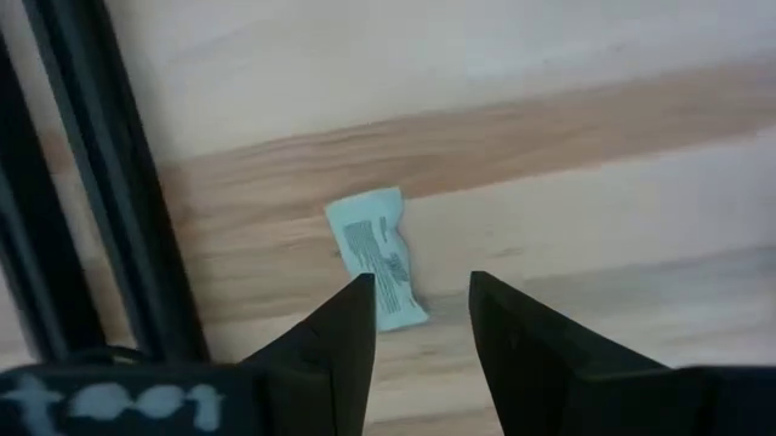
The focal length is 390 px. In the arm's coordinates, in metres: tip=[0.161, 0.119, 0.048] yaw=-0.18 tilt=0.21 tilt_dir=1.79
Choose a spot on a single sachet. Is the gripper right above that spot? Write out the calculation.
Single sachet: pixel (378, 257)
Spot straight below the gripper: (426, 245)
Gap right in the image ≈ -0.021 m
Gap up in the image ≈ -0.006 m
Image right, in the arm's axes = (cos(yaw), sin(yaw)) = (cos(-0.18), sin(-0.18)) = (0.984, -0.179)
Image up, in the arm's axes = (-sin(yaw), cos(yaw)) = (0.179, 0.984)
Move = gap right × image right + gap up × image up = -0.021 × (0.984, -0.179) + (-0.006) × (0.179, 0.984) = (-0.022, -0.002) m
Target = tip + move = (0.161, 0.119) + (-0.022, -0.002) = (0.139, 0.117) m
Distance to move = √((-0.022)² + (-0.002)²) = 0.022 m
Lined up (within 0.02 m)? 0.022 ≥ 0.02, so no
